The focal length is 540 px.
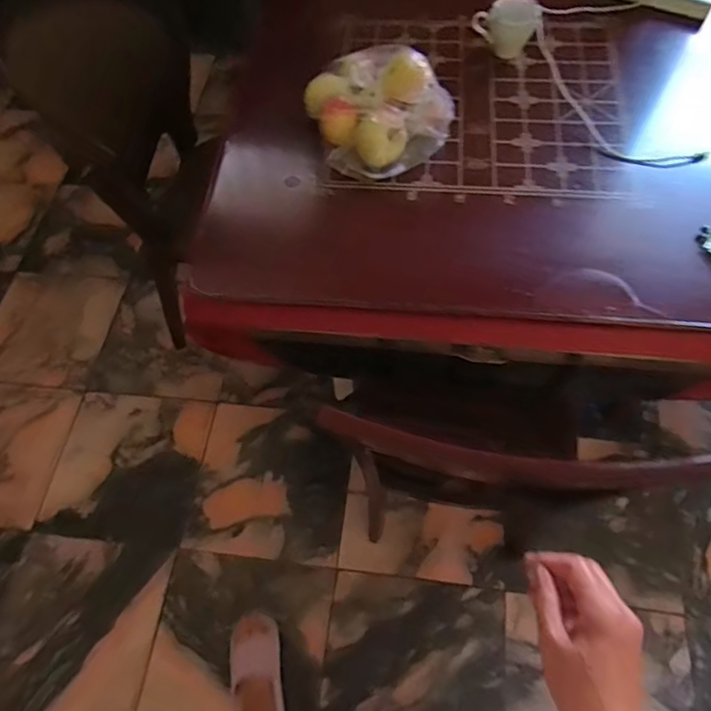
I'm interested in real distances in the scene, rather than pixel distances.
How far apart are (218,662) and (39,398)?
98.5 centimetres

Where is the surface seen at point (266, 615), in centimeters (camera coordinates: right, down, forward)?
(-21.5, 62.9, 129.8)

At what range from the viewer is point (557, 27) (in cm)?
116.5

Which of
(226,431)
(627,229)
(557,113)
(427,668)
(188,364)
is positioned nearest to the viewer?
(627,229)

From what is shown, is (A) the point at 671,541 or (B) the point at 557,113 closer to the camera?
(B) the point at 557,113

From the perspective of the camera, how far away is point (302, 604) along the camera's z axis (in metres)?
1.343

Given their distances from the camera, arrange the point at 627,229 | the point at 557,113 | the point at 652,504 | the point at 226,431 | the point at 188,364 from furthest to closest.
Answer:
the point at 188,364
the point at 226,431
the point at 652,504
the point at 557,113
the point at 627,229

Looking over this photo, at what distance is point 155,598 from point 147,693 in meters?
0.208

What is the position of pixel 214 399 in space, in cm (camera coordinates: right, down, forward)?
(-43.3, 13.6, 164.9)

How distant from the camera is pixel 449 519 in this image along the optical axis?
141.2 cm

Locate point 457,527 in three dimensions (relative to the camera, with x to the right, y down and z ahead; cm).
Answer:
(26.8, 44.9, 140.7)

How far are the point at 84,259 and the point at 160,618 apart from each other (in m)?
1.329

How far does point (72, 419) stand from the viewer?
1.652m

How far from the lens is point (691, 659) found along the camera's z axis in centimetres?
124.1

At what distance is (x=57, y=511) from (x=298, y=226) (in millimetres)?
1206

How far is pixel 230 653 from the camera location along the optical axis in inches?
48.93

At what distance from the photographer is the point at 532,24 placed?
3.397ft

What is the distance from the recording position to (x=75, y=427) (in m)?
1.640

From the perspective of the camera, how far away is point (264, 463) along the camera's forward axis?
1.522m

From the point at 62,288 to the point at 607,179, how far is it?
1894 mm

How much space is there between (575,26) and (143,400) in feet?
4.987

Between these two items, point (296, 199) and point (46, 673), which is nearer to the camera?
point (296, 199)
